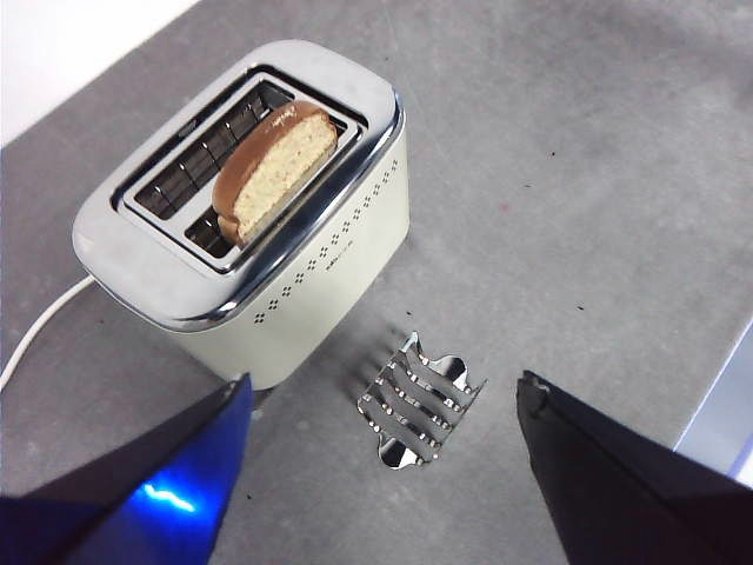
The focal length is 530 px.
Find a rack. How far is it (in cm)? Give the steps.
Location: (418, 400)
Edges: (380, 456), (444, 357)
Apparent size = sqrt((444 - 380)^2 + (456 - 357)^2) = 118 px
Real size: about 10.7 cm
Depth = focal length * real size / apparent size = 530 * 10.7 / 118 = 48.1 cm
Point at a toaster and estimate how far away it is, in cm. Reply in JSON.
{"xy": [318, 265], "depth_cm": 39.9}
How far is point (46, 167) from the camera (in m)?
0.643
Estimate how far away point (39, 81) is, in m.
0.656
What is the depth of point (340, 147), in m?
0.396
